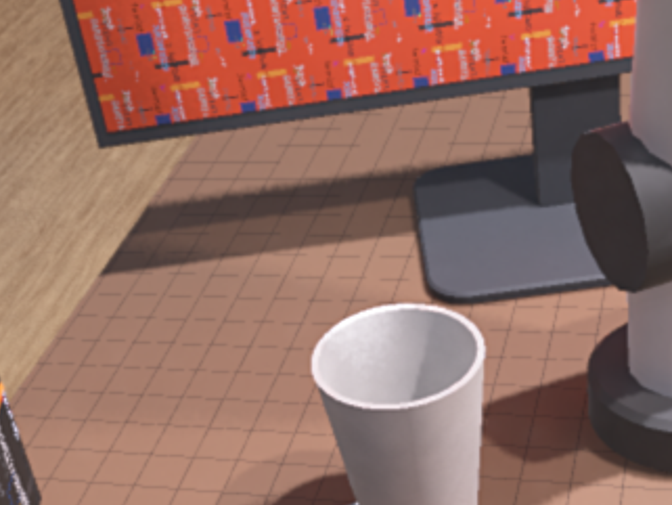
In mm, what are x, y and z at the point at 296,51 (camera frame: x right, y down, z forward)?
(-24, -123, 836)

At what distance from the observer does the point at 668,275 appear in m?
0.632

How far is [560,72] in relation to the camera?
849mm

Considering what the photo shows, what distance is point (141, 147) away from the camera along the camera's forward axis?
2.711 m

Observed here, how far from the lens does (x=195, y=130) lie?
33.94 inches

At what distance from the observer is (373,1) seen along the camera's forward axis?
82.0 centimetres

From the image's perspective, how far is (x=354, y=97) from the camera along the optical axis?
85.3 centimetres

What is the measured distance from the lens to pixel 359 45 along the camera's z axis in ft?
2.738

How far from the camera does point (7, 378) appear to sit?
208.9 cm

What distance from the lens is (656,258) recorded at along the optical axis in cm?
61.7
